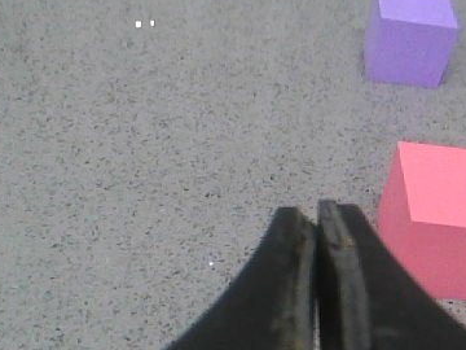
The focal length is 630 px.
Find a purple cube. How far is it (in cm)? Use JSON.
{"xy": [412, 22], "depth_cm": 48.4}
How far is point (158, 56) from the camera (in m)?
0.500
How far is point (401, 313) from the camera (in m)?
0.080
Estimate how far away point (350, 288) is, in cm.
8.8
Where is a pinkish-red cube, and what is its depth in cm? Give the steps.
Location: (449, 222)
Endpoints: (443, 297), (459, 148)
Span in the image = sqrt((459 - 443)^2 + (297 - 148)^2) = 150 px
Physical span: about 8.4 cm
Distance = focal length * physical span / span in the image = 630 * 8.4 / 150 = 35.3 cm
